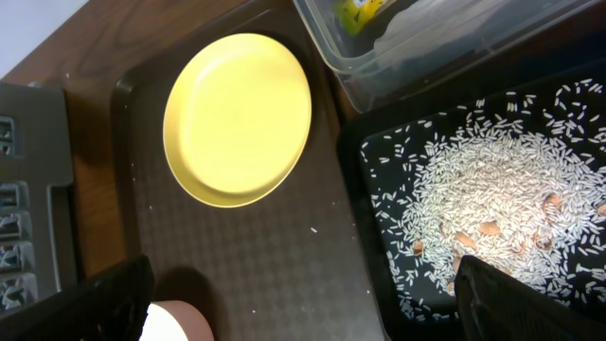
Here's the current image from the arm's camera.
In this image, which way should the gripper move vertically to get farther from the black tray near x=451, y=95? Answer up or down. Down.
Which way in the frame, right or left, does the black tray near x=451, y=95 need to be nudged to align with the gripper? Left.
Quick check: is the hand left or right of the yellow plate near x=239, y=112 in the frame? Right.
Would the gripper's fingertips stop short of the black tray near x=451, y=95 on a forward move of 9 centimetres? Yes.
